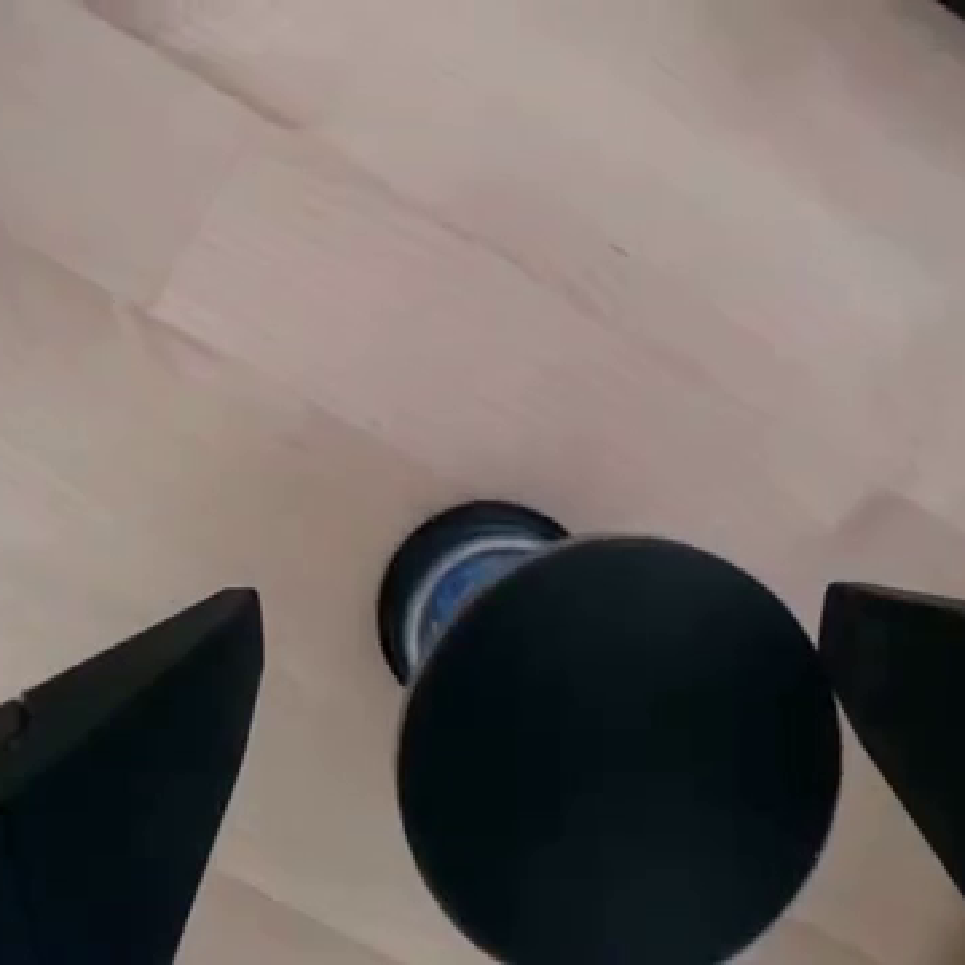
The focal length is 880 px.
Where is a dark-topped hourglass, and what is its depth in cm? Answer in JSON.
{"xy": [615, 738], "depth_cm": 8.6}
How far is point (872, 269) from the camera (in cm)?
19.2
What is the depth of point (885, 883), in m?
0.20
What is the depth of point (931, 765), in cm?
8.7
